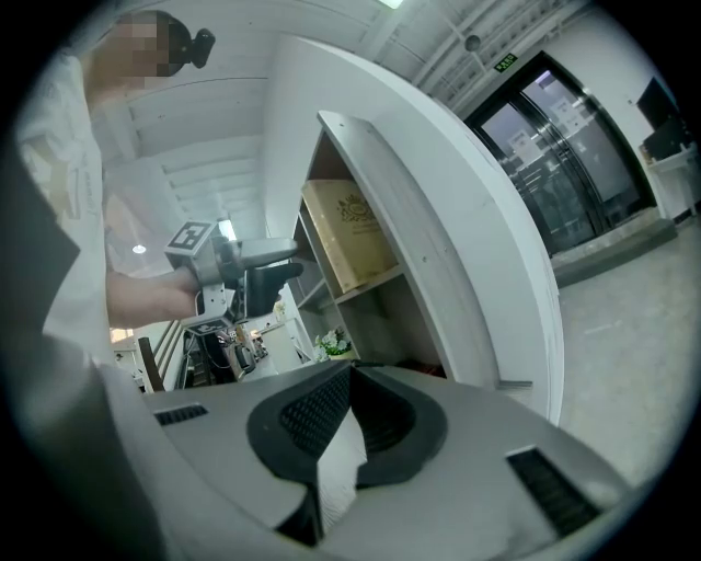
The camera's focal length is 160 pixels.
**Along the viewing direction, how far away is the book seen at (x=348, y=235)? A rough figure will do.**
Approximately 12 inches

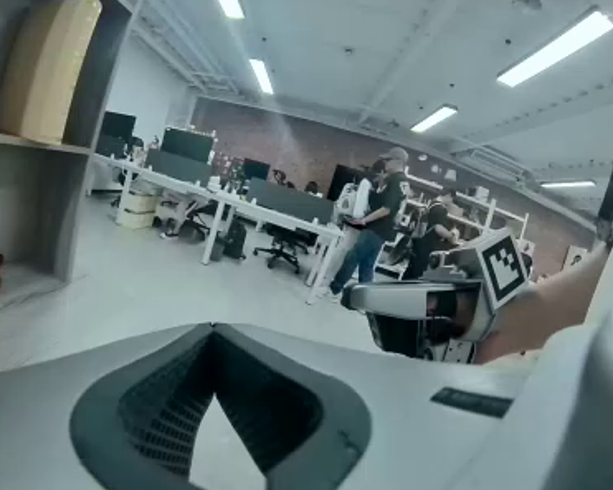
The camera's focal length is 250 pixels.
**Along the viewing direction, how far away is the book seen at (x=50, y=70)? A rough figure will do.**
Approximately 6 inches

